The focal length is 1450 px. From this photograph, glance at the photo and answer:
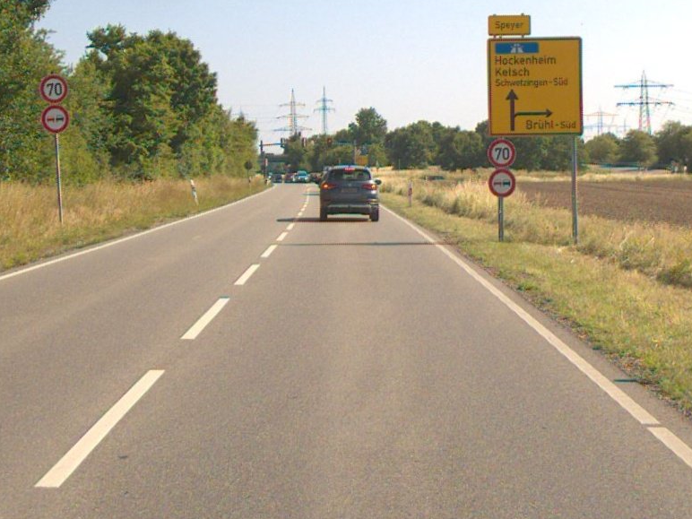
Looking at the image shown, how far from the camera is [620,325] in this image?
555 inches

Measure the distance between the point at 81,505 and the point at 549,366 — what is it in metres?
5.29

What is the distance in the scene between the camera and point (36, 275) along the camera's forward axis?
68.1ft

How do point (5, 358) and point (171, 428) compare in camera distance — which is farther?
point (5, 358)

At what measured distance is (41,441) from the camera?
27.3 feet

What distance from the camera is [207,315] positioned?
1501 cm

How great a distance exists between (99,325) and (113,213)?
86.1 feet

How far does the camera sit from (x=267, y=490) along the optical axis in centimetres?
691

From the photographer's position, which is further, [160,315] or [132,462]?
[160,315]

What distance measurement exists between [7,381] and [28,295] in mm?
7113

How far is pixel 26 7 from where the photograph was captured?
35.2m

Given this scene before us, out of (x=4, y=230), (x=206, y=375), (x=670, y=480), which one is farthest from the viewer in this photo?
(x=4, y=230)

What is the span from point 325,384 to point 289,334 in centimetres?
302

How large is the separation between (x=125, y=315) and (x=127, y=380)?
184 inches

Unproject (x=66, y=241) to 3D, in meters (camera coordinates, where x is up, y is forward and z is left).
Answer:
(0.35, 29.43, 5.64)

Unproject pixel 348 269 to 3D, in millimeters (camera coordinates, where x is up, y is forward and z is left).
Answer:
(-136, 21772, -39)

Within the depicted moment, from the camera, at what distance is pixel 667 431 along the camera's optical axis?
8.49 m

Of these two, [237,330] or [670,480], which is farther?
[237,330]

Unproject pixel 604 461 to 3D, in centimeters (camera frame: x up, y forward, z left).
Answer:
(-101, 767, -137)

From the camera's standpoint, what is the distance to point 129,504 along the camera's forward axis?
6.74m

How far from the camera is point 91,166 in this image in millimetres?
52334

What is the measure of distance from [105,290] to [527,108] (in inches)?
583

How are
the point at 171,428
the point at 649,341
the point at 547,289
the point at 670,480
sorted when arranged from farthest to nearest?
the point at 547,289 → the point at 649,341 → the point at 171,428 → the point at 670,480
